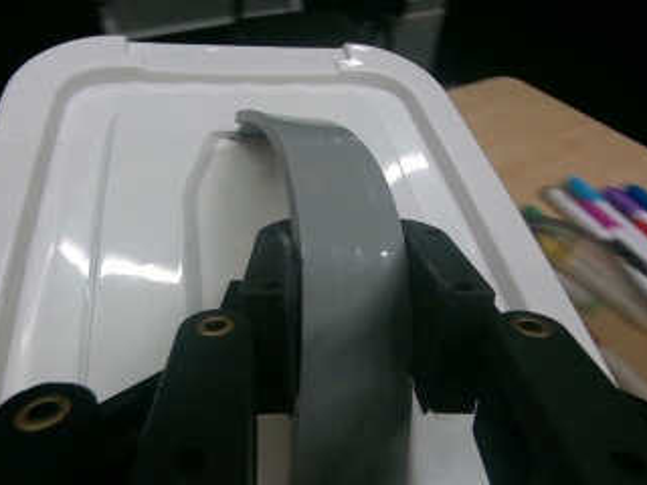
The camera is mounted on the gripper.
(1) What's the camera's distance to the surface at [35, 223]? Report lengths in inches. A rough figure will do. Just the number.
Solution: 6
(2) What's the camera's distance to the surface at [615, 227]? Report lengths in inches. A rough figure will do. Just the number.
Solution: 17
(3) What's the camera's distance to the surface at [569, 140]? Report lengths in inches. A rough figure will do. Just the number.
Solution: 23
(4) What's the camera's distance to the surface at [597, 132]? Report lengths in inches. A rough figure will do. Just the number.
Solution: 23
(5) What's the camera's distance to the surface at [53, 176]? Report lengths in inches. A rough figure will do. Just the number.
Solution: 7
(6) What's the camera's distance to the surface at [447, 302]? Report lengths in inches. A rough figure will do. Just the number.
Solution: 3
